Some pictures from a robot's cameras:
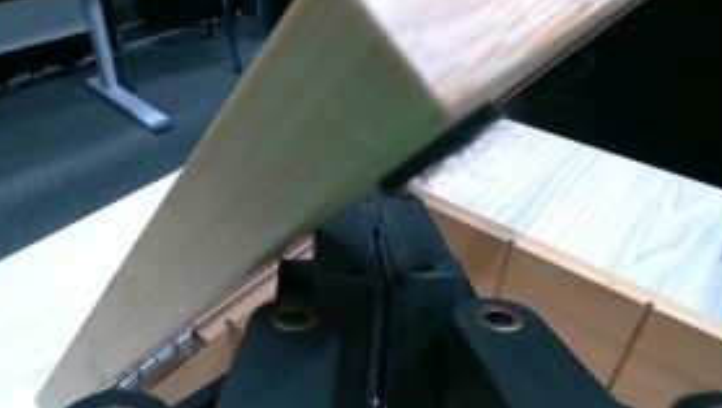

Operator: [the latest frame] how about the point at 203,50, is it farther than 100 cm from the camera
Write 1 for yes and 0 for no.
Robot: 1
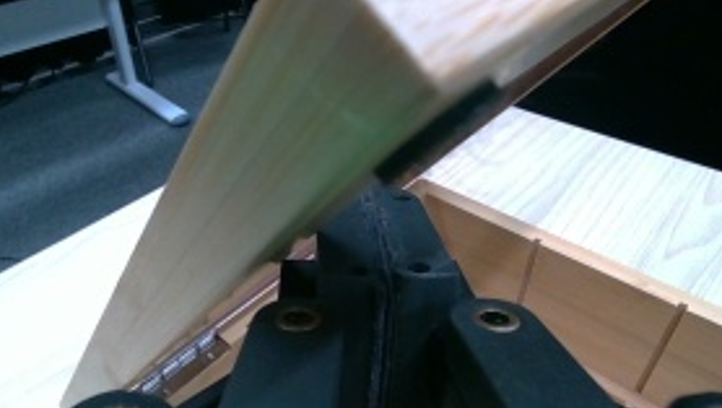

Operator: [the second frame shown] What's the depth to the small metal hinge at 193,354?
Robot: about 24.3 cm
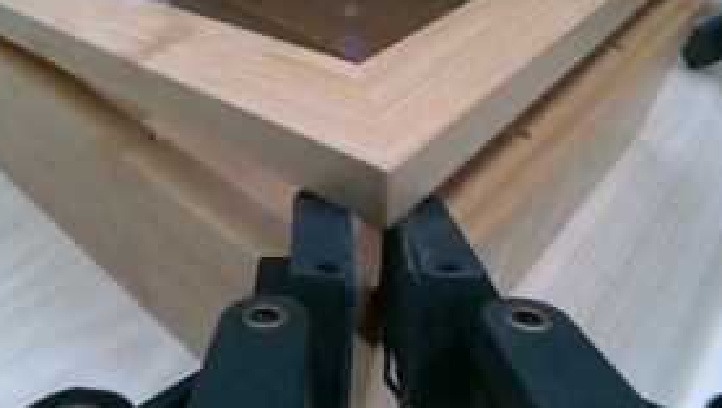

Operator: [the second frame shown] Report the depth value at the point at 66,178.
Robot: about 160.8 cm
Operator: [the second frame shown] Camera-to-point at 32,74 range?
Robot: about 215.7 cm
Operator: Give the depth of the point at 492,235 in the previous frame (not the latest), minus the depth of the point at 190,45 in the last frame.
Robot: 19.7 cm
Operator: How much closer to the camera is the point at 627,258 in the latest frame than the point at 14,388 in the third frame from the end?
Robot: 6.9 cm
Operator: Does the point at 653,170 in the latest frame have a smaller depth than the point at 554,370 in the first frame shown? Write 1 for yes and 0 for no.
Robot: 0
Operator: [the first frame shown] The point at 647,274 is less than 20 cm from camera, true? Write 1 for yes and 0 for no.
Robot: 0
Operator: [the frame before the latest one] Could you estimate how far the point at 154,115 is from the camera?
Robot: about 193.6 cm
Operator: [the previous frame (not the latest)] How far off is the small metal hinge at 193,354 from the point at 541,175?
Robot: about 34.1 cm
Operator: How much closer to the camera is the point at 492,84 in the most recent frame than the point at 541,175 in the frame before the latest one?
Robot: 38.3 cm
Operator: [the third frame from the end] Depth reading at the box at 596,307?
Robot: about 28.8 cm
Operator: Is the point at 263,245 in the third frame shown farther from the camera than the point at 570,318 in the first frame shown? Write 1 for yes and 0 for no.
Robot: 0
